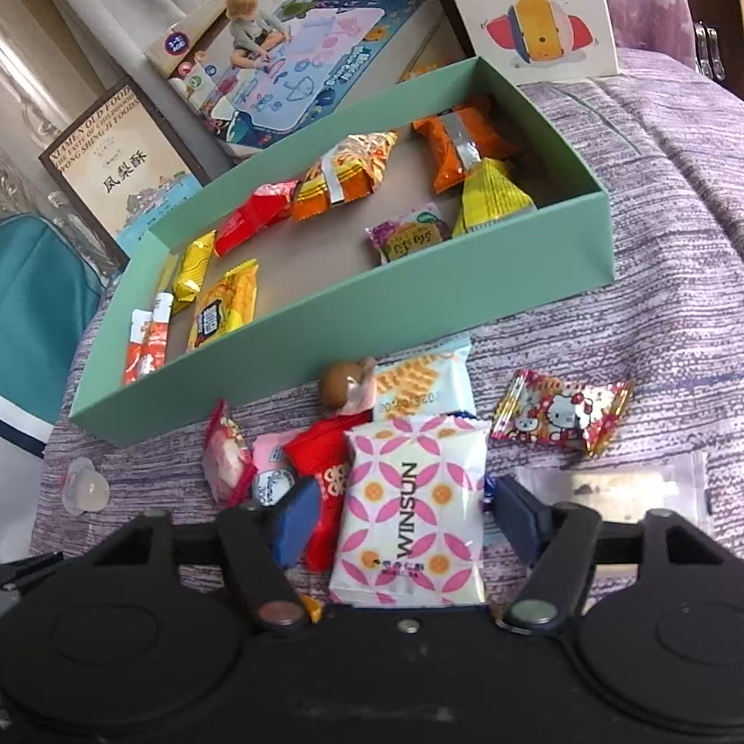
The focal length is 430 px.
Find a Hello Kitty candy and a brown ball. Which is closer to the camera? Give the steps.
Hello Kitty candy: pixel (542, 409), depth ≈ 16.9 cm
Brown ball: pixel (342, 375), depth ≈ 21.1 cm
Compare the depths: 16.9 < 21.1
Closer to the camera: Hello Kitty candy
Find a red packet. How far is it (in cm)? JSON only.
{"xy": [268, 205], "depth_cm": 32.8}
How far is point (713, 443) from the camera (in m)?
0.140
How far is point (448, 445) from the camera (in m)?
0.163
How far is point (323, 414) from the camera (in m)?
0.229
